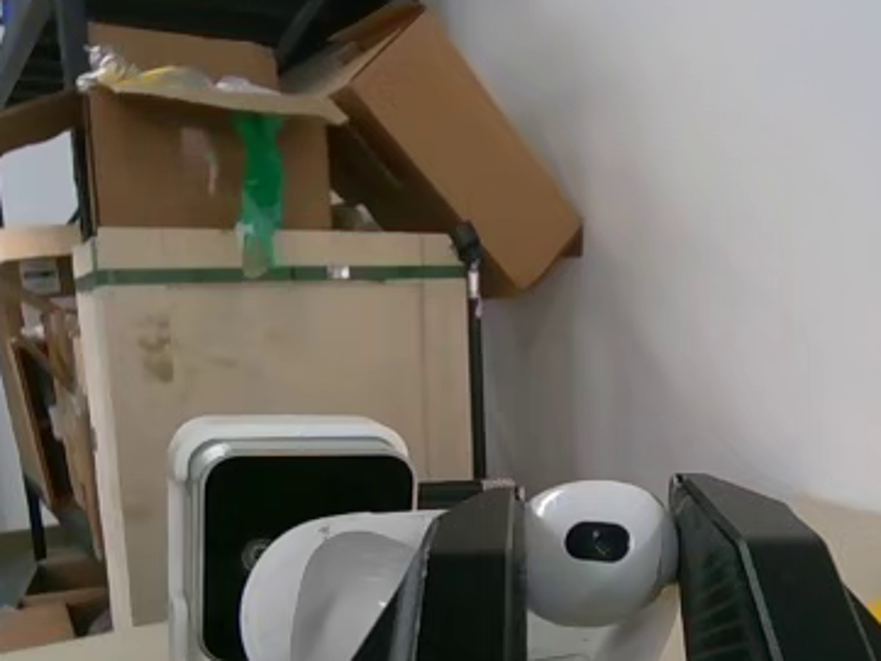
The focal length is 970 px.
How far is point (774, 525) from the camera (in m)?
0.082
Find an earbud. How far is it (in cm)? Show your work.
Pixel: (599, 537)
Endpoints: (601, 481), (601, 625)
Size in pixels = 625 - 481 = 144 px
Physical size ≈ 1.5 cm
Depth = focal length × physical size / size in pixels = 970 × 1.5 / 144 = 10.1 cm
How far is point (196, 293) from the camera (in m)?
0.939
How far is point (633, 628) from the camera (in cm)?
9.8
